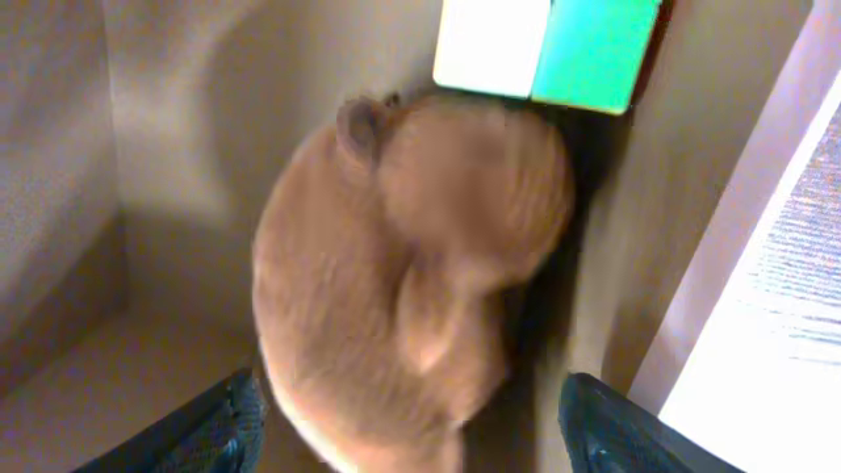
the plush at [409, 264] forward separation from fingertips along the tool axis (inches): 1
